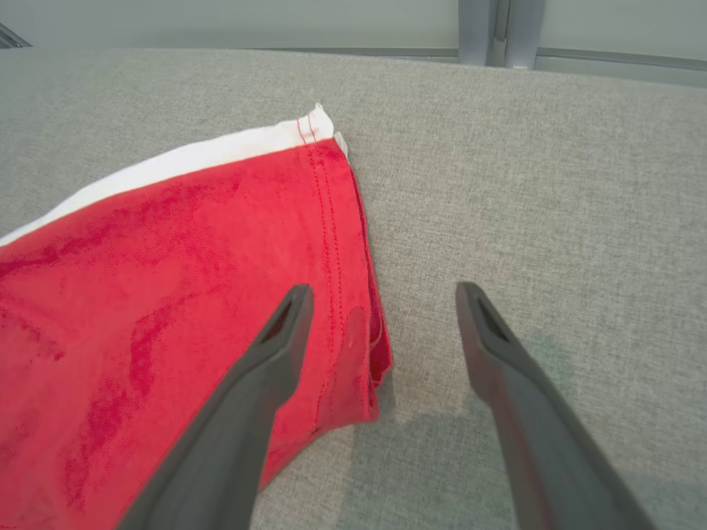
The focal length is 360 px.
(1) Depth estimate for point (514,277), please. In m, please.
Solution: 0.153
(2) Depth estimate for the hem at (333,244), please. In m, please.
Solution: 0.170
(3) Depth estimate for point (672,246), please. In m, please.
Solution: 0.143
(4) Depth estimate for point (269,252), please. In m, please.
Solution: 0.178
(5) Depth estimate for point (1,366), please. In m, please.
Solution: 0.185
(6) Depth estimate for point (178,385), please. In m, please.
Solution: 0.167
